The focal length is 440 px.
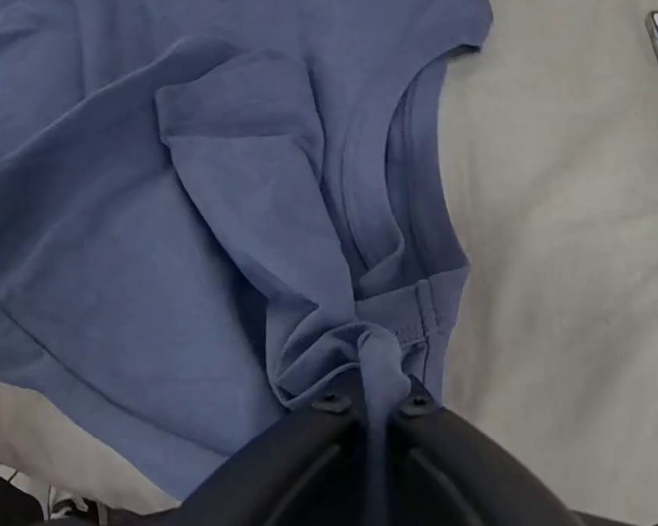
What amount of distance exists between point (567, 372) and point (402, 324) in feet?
0.232

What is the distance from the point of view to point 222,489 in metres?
0.070

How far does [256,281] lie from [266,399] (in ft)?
0.142

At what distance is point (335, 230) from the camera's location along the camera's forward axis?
177 mm

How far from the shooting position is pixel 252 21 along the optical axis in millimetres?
225

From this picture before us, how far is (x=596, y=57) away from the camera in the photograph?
0.205 metres

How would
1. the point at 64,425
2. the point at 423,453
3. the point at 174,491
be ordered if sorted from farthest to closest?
1. the point at 64,425
2. the point at 174,491
3. the point at 423,453

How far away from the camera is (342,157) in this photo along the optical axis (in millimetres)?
187

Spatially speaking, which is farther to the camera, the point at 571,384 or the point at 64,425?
the point at 64,425

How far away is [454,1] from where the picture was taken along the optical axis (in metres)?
0.216

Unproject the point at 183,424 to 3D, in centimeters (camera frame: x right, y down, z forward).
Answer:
(-5.7, 6.4, 16.2)

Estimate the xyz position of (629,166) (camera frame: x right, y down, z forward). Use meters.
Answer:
(0.148, -0.043, 0.180)

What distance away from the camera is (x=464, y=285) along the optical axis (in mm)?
171

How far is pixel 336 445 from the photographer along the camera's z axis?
8.5 cm

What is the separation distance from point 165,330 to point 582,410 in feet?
0.553

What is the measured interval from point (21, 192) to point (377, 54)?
0.195 m

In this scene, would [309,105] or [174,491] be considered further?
[309,105]

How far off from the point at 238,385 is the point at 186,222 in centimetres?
7.4

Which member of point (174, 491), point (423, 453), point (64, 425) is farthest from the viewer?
point (64, 425)

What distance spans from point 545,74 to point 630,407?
174 millimetres

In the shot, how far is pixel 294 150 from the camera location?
0.187 metres

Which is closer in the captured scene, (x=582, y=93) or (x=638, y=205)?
(x=638, y=205)

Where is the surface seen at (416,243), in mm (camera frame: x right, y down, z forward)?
(35, -8, 174)
